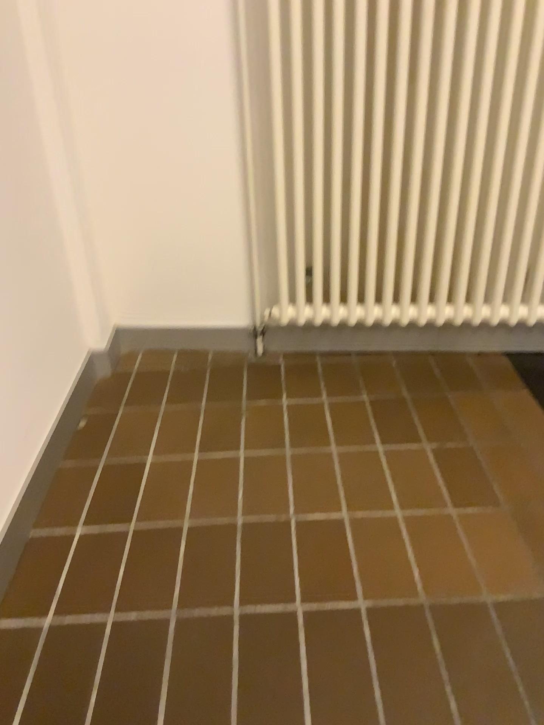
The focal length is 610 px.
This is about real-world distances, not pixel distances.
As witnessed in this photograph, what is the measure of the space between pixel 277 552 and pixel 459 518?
352 mm

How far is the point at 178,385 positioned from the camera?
1614mm

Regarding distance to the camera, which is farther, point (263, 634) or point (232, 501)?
point (232, 501)

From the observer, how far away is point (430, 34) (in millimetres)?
1328

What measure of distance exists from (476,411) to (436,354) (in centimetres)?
29

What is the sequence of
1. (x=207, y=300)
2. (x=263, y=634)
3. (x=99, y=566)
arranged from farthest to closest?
1. (x=207, y=300)
2. (x=99, y=566)
3. (x=263, y=634)

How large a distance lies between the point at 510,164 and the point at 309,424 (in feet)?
2.53

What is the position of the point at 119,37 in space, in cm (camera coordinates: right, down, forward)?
(-36, -76, 143)

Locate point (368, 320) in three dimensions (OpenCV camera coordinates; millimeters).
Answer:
(257, -109, 1635)

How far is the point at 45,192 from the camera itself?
1342 millimetres

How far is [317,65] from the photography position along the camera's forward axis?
4.49 feet

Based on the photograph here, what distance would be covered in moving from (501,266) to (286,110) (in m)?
0.66

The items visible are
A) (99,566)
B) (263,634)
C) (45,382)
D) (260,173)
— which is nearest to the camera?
(263,634)

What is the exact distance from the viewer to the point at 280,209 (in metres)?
1.57

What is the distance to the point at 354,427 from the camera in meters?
1.43

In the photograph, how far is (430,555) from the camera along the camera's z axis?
1.08 metres

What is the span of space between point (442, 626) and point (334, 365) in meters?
0.84

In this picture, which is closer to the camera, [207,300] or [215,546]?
[215,546]

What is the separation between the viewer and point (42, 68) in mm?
1339

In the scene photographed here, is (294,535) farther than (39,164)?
No

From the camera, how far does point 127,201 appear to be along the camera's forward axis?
1629 mm

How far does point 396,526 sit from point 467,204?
0.82 m

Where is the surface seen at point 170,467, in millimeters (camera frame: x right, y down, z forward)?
(-225, 234, 1322)
